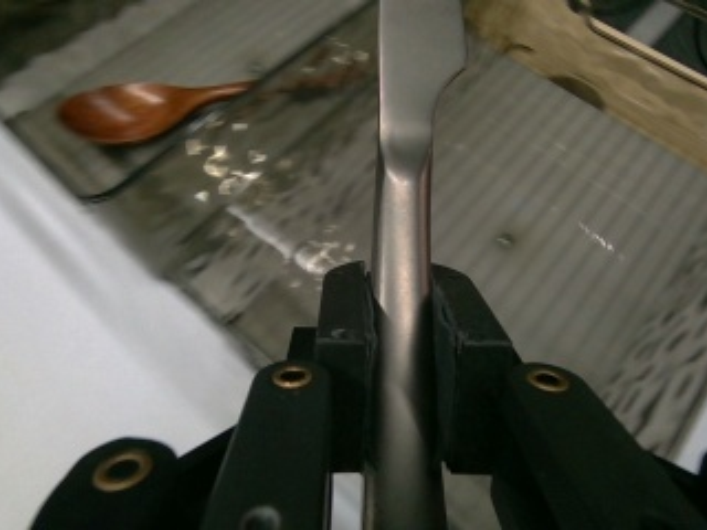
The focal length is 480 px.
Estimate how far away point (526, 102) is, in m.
0.281
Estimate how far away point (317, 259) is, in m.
0.238
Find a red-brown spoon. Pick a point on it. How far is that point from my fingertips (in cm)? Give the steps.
Where the fingertips would meet: pixel (382, 293), depth: about 11.2 cm
Red-brown spoon: pixel (149, 107), depth: about 25.8 cm
Ahead = object depth - fingertip depth = 25.8 - 11.2 = 14.6 cm
Right of the fingertips: about -11.4 cm
Down from the fingertips: about -9.2 cm
Straight-line distance = sqrt(ahead^2 + right^2 + down^2) = sqrt(14.6^2 + (-11.4)^2 + (-9.2)^2) = 20.7 cm
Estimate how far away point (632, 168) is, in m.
0.262
